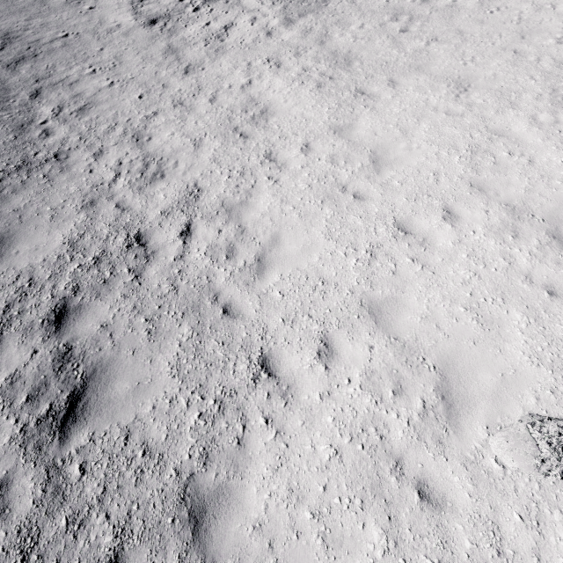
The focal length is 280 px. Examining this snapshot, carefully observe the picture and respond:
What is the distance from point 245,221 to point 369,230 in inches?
113

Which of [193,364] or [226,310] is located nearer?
[193,364]

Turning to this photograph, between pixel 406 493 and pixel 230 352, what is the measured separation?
3.33 metres

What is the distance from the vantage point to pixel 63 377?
15.5ft

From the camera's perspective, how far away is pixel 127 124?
8.76 metres

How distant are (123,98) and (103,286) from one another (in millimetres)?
7472

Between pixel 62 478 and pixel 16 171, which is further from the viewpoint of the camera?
pixel 16 171

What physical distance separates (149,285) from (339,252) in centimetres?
405

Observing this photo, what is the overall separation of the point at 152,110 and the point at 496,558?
1266 centimetres

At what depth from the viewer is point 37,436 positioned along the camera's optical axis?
4234mm

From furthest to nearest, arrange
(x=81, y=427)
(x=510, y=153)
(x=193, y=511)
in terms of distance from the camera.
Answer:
(x=510, y=153) > (x=81, y=427) > (x=193, y=511)

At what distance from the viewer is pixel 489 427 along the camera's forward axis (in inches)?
163

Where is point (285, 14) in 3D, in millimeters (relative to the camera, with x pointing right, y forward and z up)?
(183, 12984, 12315)

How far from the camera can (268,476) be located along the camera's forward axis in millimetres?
4066

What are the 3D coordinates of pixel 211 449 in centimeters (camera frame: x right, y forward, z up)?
(-106, 425, -254)

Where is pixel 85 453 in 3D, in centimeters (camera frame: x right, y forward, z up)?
(-288, 415, -253)

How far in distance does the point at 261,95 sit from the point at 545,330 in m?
10.1

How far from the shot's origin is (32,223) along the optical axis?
6.50 m

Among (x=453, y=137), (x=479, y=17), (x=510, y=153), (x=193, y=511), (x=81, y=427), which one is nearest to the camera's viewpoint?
(x=193, y=511)

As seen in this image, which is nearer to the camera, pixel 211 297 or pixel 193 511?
pixel 193 511

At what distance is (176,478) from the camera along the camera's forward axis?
159 inches

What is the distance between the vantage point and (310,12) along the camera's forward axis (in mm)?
12859

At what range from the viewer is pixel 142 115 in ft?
29.6
